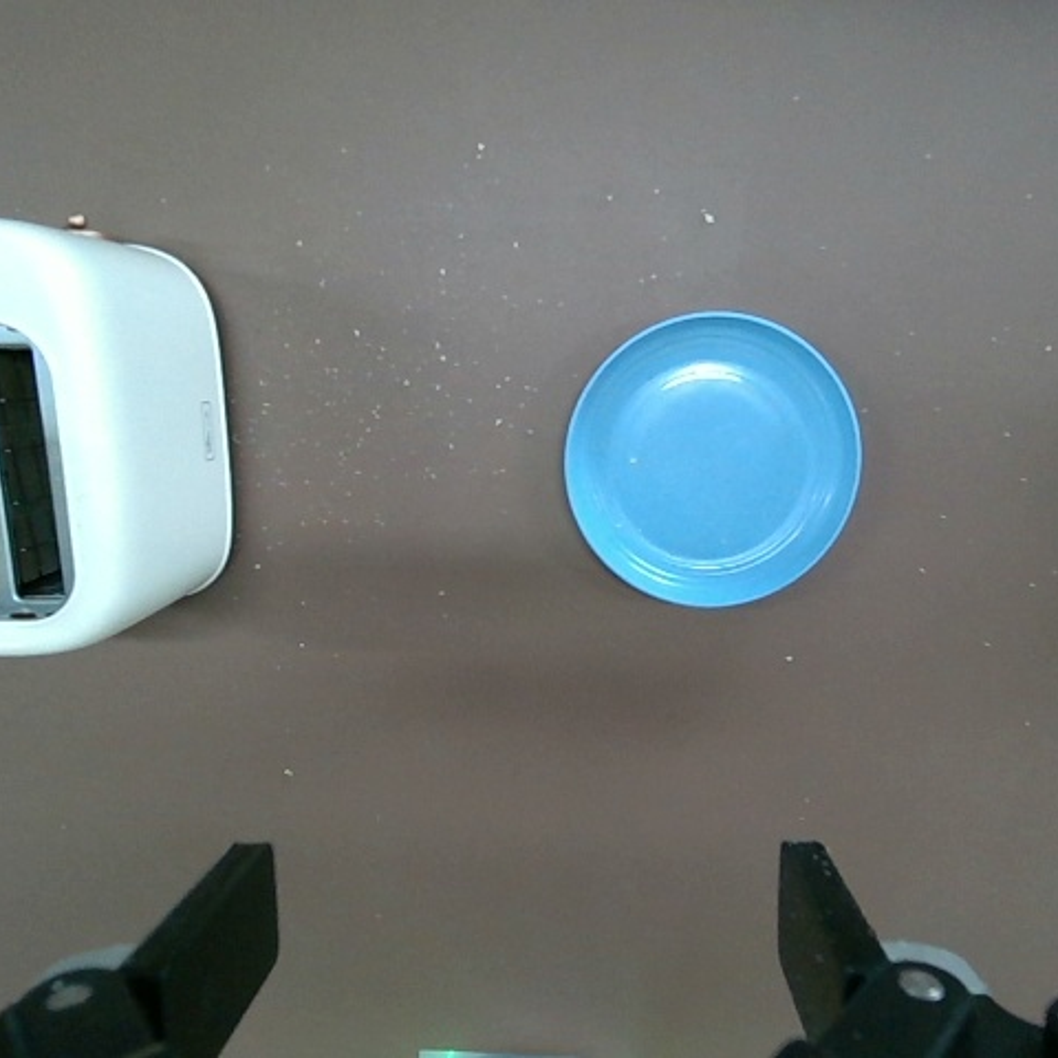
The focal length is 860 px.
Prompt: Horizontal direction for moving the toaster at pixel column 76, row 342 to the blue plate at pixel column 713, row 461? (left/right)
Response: right

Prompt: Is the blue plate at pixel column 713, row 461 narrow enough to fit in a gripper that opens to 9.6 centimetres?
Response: no

